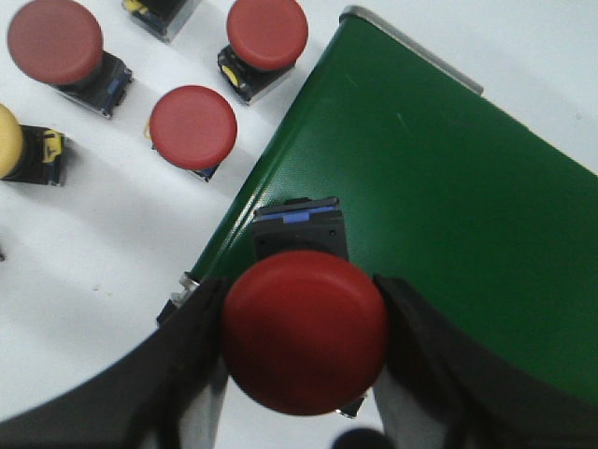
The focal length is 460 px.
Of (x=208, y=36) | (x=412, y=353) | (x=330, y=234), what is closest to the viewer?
(x=412, y=353)

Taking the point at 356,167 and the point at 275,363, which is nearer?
the point at 275,363

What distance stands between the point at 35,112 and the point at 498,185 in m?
0.26

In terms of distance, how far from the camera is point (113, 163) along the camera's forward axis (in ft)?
0.88

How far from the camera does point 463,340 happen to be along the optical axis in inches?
3.43

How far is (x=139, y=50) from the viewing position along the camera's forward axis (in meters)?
0.27

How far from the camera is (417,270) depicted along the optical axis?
22.6 centimetres

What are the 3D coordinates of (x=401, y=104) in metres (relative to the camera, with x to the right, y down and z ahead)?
(0.050, -0.049, 0.227)

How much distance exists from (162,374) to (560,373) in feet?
0.78

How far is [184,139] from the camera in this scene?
20.2 cm

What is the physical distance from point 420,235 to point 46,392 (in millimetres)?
223

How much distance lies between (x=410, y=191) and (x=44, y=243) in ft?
0.67

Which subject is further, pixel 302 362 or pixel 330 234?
pixel 330 234

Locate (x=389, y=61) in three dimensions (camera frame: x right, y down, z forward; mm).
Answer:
(44, -70, 226)

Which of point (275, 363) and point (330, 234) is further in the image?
point (330, 234)

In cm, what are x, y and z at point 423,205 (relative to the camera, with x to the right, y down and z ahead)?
(6.2, 0.1, 22.8)

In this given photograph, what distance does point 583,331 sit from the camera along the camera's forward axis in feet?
0.79

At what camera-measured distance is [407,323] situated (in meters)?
0.09

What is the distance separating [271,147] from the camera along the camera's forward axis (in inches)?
8.67

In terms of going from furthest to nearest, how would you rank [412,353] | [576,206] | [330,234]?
1. [576,206]
2. [330,234]
3. [412,353]

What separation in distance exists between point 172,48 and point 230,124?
102 millimetres

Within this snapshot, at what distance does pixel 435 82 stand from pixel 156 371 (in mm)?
201

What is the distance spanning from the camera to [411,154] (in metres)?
0.23
